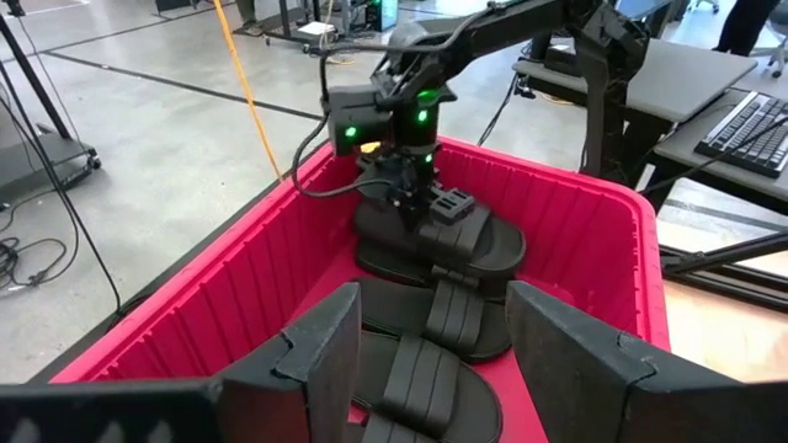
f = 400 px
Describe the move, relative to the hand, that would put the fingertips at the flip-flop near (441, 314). 4.9 cm to the right, 24.4 cm down and 37.4 cm forward to get there.
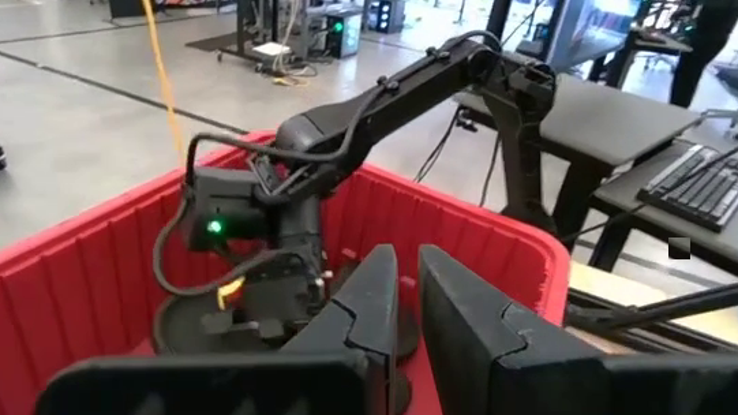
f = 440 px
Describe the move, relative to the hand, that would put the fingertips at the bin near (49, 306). 28.8 cm to the left, 17.7 cm down and 22.4 cm forward to get there.
